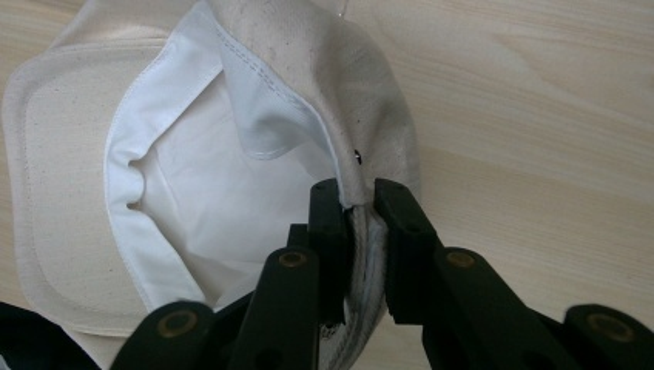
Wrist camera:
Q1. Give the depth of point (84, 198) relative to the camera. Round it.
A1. Seen from the camera, point (84, 198) lies at a depth of 22 cm.

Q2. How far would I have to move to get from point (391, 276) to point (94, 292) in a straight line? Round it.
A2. Point (94, 292) lies at a distance from point (391, 276) of about 23 cm.

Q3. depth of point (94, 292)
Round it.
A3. The distance between the lens and point (94, 292) is 22 cm.

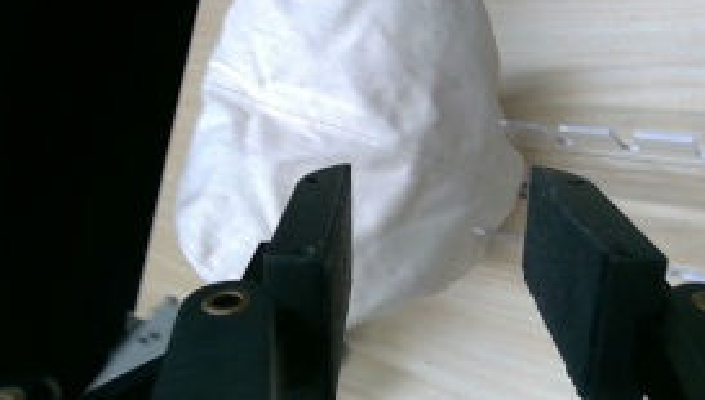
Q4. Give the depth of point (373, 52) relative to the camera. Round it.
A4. Seen from the camera, point (373, 52) lies at a depth of 25 cm.

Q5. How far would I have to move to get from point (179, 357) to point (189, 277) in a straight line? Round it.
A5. Point (189, 277) lies at a distance from point (179, 357) of about 55 cm.

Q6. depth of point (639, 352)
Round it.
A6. The distance between the lens and point (639, 352) is 7 cm.

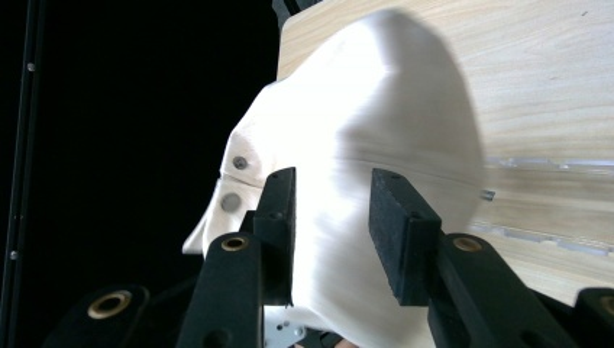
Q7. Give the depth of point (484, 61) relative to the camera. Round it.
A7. Seen from the camera, point (484, 61) lies at a depth of 35 cm.

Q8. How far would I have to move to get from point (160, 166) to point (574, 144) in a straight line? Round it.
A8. Point (574, 144) lies at a distance from point (160, 166) of about 78 cm.

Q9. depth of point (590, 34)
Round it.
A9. The distance between the lens and point (590, 34) is 28 cm.

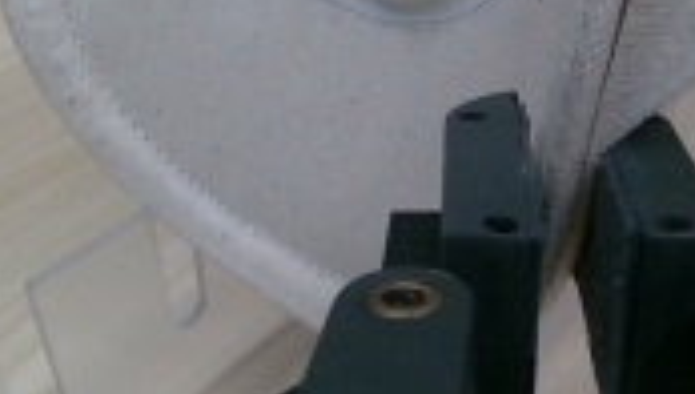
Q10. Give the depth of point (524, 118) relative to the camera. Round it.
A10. Seen from the camera, point (524, 118) lies at a depth of 11 cm.

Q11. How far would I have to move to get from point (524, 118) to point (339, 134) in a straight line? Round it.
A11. Point (339, 134) lies at a distance from point (524, 118) of about 6 cm.

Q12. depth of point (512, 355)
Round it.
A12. The distance between the lens and point (512, 355) is 8 cm.

